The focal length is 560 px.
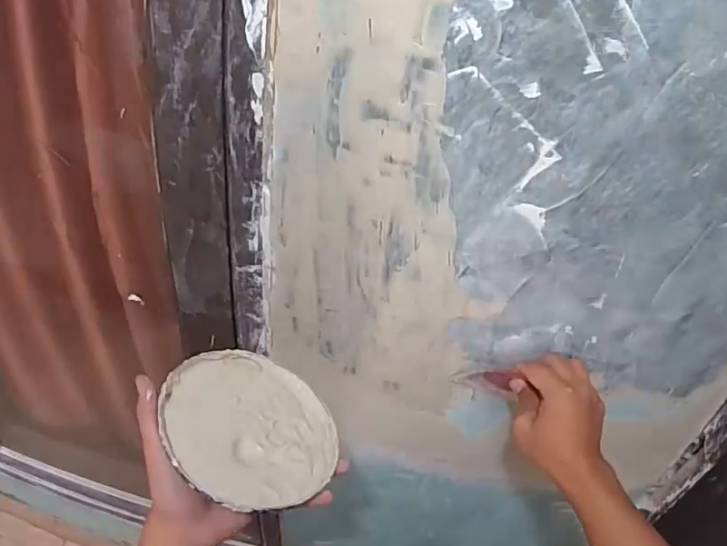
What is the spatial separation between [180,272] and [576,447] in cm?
44.1

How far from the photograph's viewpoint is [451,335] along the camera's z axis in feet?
1.906

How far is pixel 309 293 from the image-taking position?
0.567 meters

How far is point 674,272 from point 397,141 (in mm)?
301

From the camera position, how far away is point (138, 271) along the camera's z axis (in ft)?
3.244

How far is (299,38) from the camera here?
1.312ft

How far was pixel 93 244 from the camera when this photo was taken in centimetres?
94.3

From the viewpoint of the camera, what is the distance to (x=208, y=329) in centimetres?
64.0

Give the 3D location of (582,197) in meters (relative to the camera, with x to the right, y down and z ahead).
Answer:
(0.189, -0.064, 0.454)

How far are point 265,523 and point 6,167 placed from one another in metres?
0.834

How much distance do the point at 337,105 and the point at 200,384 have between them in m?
0.254

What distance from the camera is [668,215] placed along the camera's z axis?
44.9 cm

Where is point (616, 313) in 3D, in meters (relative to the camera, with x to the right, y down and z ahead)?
(0.259, 0.044, 0.531)

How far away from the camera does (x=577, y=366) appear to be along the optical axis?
53.8cm

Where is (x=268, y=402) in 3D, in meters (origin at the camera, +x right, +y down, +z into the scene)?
(-0.081, 0.112, 0.467)

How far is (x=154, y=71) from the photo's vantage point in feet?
1.457
